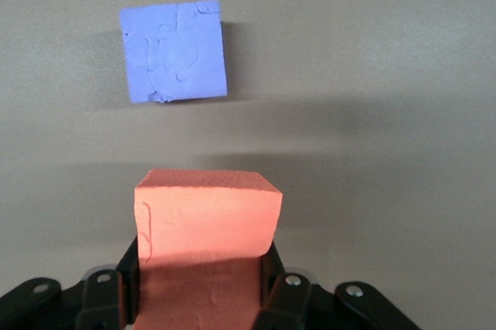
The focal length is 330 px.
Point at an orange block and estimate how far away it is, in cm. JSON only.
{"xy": [207, 222], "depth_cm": 13.2}
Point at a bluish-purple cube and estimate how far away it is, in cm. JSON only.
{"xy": [172, 40], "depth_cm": 20.3}
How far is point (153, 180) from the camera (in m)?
0.144
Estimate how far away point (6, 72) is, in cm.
26.1
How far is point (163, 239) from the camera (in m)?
0.131
